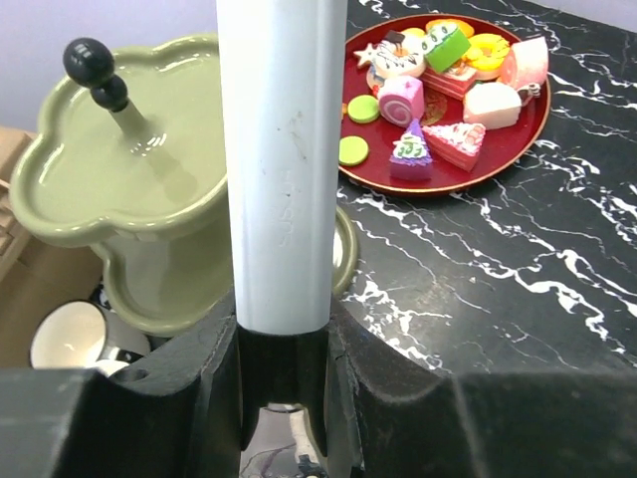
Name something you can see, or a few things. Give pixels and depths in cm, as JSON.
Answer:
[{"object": "red plate", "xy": [444, 187], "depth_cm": 49.9}]

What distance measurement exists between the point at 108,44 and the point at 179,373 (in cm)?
66.9

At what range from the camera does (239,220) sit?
0.314 feet

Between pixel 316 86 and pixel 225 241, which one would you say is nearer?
pixel 316 86

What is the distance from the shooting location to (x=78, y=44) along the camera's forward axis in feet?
0.812

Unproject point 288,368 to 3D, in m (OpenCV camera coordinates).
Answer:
(-0.008, 0.034, 0.111)

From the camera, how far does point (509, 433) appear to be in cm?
3.2

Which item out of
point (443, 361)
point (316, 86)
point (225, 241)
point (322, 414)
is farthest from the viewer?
point (443, 361)

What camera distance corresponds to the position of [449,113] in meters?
0.574

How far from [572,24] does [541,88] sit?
14.6 cm

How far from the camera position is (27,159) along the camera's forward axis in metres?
0.304

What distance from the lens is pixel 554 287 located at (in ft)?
1.499

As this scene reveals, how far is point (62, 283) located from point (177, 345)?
0.476m

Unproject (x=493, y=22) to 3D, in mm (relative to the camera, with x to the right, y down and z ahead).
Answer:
(252, -314, 639)

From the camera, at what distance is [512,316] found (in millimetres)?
450

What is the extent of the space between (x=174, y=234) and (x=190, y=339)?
18.1 centimetres

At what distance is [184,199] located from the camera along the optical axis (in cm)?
27.4

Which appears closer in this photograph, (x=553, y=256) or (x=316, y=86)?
(x=316, y=86)
